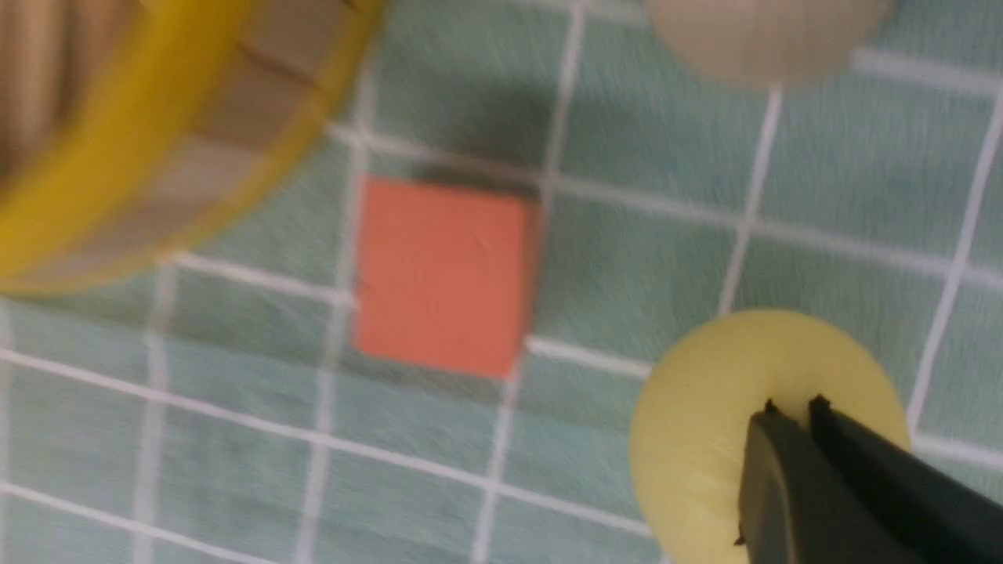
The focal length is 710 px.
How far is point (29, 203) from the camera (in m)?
0.126
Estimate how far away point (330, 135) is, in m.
0.186
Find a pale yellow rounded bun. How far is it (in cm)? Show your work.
Pixel: (750, 41)
Edges: (665, 42), (863, 42)
Size in pixels = 863 - 665 = 198 px
Real size ≈ 4.3 cm
Distance from the camera = focal length · real size / size in pixels = 710 · 4.3 / 198 = 15.4 cm
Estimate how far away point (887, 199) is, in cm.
16.8
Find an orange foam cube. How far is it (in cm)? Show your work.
Pixel: (447, 236)
Edges: (433, 368), (456, 187)
Size in pixels = √((456 - 433)² + (368 - 187)²) = 182 px
Real size ≈ 3.9 cm
Distance from the camera = focal length · real size / size in pixels = 710 · 3.9 / 182 = 15.2 cm
